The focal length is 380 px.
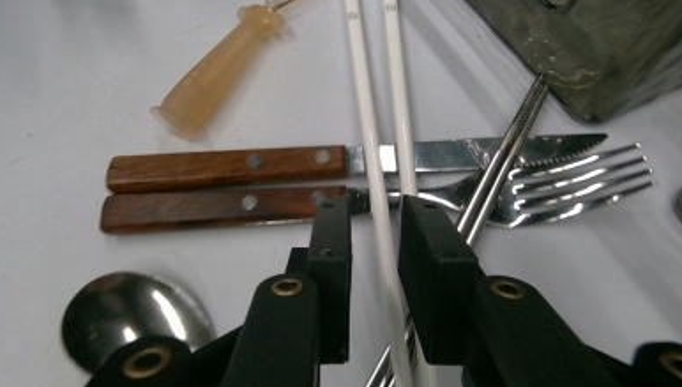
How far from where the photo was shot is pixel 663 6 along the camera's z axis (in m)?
0.11

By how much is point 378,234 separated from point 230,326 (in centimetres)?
6.2

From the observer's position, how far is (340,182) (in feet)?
0.51

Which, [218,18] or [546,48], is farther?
[218,18]

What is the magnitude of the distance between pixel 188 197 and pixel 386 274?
3.21 inches

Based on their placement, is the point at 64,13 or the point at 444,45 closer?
the point at 444,45

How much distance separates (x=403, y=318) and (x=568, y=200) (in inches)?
3.06

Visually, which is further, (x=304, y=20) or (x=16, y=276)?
(x=304, y=20)

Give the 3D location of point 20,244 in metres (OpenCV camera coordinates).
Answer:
(-0.135, 0.022, 0.158)

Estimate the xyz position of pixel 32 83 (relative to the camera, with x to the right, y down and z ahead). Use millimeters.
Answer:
(-163, -58, 200)

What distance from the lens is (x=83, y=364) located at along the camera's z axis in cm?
12.1

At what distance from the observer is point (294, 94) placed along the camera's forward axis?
0.18 meters

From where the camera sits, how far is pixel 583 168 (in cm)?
14.8

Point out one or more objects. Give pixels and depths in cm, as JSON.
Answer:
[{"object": "fork", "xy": [573, 186], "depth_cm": 14.4}, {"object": "knife", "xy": [228, 166], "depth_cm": 15.1}]

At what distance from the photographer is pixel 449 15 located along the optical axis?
0.19 m

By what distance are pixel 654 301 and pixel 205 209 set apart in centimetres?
16.0

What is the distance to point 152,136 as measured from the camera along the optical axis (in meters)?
0.18

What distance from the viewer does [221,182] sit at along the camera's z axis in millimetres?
151
